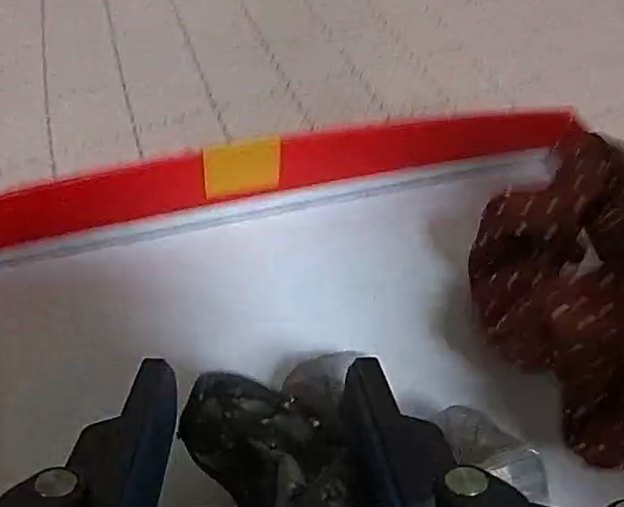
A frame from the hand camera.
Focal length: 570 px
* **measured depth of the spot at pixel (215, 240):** 18 cm.
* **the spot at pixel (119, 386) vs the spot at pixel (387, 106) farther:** The spot at pixel (387, 106).
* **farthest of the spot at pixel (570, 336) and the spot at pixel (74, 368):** The spot at pixel (74, 368).
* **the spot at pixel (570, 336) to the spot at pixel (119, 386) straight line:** 12 cm.
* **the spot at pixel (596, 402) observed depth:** 13 cm.
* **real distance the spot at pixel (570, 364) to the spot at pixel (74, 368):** 13 cm.
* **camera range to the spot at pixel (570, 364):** 13 cm.
